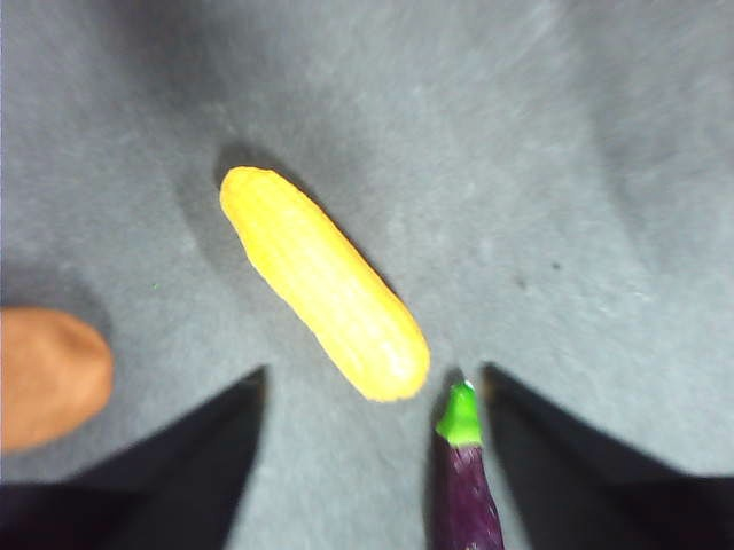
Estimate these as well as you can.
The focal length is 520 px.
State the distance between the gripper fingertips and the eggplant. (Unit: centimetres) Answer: 16
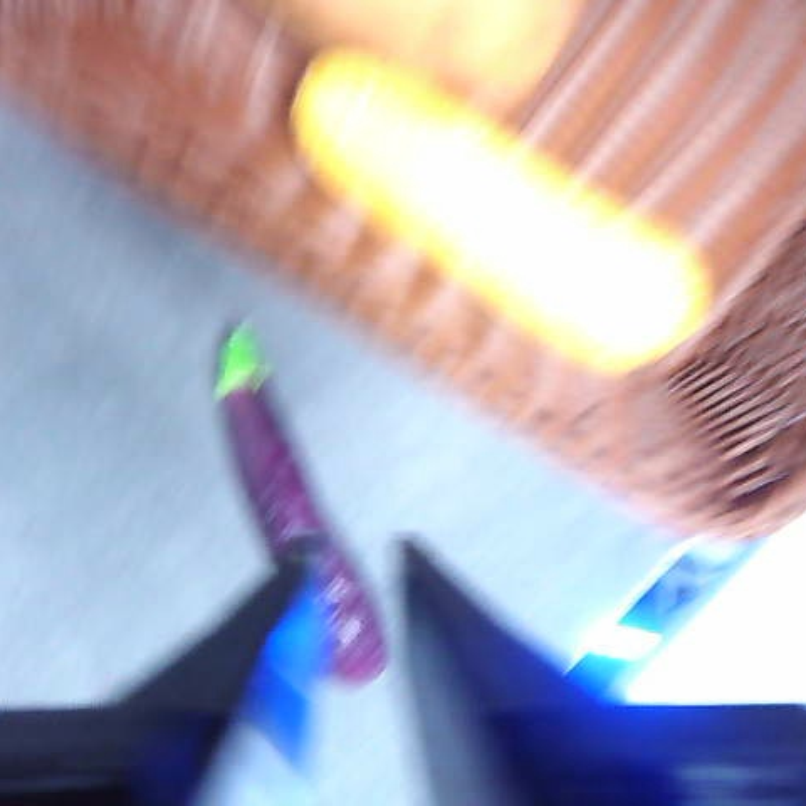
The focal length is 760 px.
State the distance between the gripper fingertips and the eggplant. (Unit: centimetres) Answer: 20
